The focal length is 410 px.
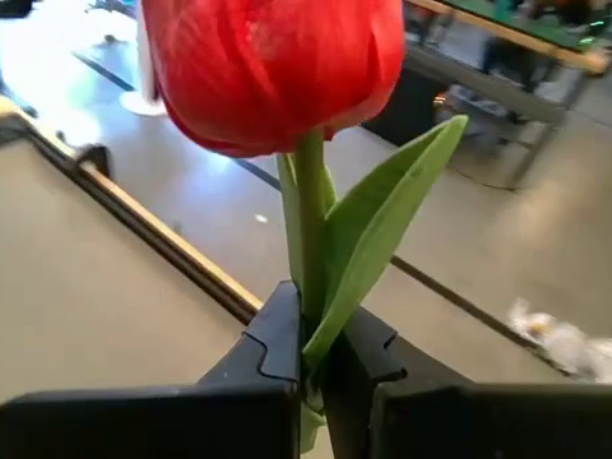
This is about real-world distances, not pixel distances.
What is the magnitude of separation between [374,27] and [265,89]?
0.075 ft

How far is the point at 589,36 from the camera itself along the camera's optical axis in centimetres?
276.0

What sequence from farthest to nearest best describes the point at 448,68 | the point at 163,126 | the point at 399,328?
the point at 448,68 → the point at 163,126 → the point at 399,328

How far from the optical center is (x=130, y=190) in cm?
198.4

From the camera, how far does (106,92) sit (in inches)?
102.85

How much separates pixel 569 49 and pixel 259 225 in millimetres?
2066

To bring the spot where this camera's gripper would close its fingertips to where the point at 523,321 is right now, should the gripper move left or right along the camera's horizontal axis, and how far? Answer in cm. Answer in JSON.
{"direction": "right", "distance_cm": 103.1}

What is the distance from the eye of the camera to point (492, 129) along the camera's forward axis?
3.409 m

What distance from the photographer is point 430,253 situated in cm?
223.9

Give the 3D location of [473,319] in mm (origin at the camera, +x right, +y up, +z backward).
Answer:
(767, -414, -1957)

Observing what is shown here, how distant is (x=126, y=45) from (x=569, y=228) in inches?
138.06

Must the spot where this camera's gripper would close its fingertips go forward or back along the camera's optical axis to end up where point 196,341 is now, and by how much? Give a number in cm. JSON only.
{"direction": "forward", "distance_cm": 34.7}

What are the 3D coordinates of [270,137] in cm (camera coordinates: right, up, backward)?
(-0.7, 1.8, -8.0)

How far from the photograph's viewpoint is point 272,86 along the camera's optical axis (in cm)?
7.4

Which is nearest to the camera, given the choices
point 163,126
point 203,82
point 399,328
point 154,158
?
point 203,82

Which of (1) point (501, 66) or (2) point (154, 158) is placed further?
(1) point (501, 66)

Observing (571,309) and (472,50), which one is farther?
(472,50)

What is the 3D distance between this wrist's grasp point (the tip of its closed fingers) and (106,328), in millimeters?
407

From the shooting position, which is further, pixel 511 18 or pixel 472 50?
pixel 472 50

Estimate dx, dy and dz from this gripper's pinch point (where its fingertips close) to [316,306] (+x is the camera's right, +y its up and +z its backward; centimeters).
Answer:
(0.0, 0.2, 2.0)

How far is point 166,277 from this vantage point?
512mm

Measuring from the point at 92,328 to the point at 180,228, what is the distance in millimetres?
1495

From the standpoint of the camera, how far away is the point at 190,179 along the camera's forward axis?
7.150ft

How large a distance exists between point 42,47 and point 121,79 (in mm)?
689

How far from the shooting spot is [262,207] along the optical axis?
2159mm

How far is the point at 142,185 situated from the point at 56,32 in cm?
202.7

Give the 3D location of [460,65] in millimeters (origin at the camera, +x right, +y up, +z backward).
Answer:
(1041, 1109, -2861)
